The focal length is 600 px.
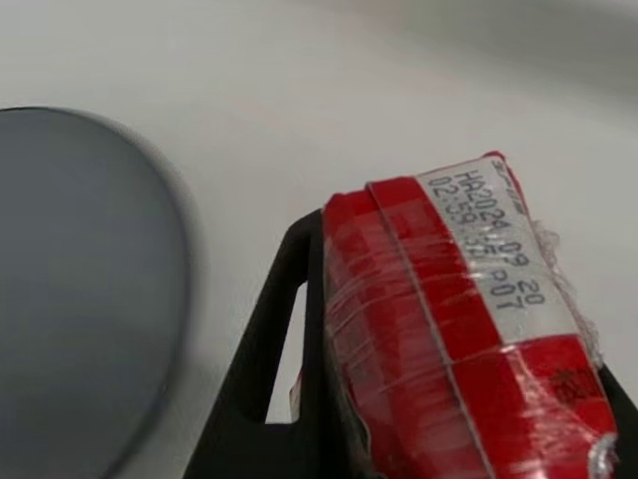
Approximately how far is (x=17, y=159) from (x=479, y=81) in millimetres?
251

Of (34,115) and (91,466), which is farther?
(34,115)

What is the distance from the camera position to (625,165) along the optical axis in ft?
0.93

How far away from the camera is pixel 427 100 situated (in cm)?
32.0

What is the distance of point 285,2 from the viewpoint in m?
0.37

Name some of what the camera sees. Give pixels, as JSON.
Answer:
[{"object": "red carton", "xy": [467, 356]}]

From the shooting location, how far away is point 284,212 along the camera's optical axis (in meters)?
0.30

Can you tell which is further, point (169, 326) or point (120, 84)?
point (120, 84)

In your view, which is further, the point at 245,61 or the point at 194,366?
the point at 245,61

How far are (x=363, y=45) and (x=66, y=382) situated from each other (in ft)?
0.77

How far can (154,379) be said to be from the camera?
26.4 centimetres

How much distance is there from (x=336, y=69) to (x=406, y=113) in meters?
0.05

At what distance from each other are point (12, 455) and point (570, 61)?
13.07 inches

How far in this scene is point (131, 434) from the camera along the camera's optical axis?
0.836 feet

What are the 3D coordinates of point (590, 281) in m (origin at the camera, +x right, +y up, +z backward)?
(0.123, -0.019, -0.263)

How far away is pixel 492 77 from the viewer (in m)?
0.32

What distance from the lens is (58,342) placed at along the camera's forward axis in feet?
0.94

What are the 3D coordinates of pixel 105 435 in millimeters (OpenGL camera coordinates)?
(-91, -84, -260)
